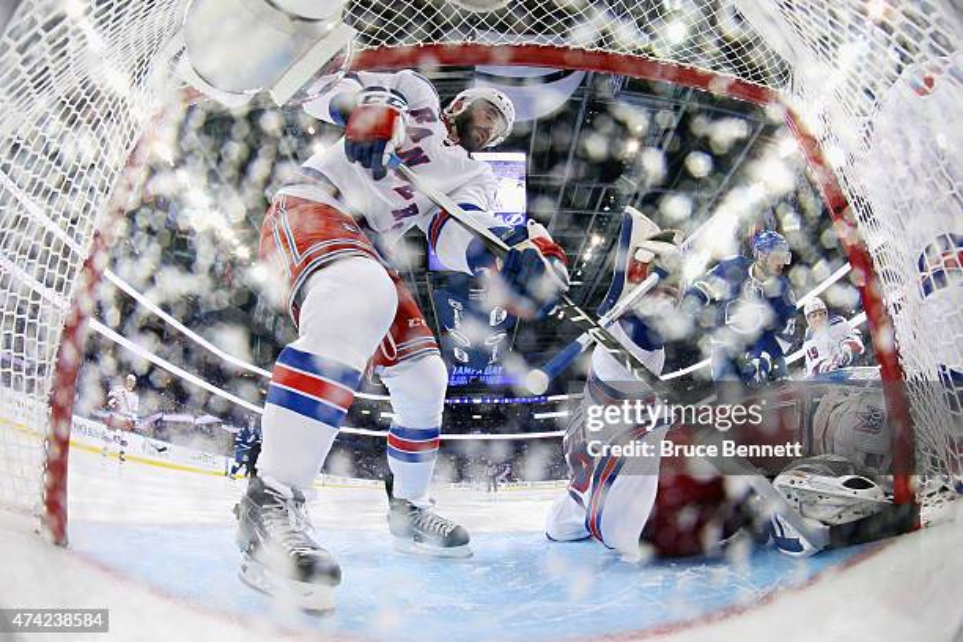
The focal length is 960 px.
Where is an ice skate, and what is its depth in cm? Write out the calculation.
Pixel: (284, 548)
Edges: (247, 485), (318, 609)
Apparent size = sqrt((318 - 247)^2 + (609 - 485)^2) = 143 px
Real size: about 32.7 cm
Distance from the camera = focal length * real size / apparent size = 960 * 32.7 / 143 = 219.5 cm
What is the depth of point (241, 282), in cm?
250.1
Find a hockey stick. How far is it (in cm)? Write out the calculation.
Pixel: (549, 271)
Edges: (392, 158), (660, 384)
Apparent size = sqrt((660 - 392)^2 + (384 - 158)^2) = 351 px
Real size: about 91.2 cm
Distance from the camera = focal length * real size / apparent size = 960 * 91.2 / 351 = 249.4 cm
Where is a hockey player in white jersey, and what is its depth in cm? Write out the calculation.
Pixel: (375, 312)
Edges: (304, 605), (427, 81)
Apparent size = sqrt((427 - 304)^2 + (605 - 81)^2) = 538 px
Real size: about 133.7 cm
Distance from the camera = focal length * real size / apparent size = 960 * 133.7 / 538 = 238.6 cm
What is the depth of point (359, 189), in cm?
242.8
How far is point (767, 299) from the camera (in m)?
2.641
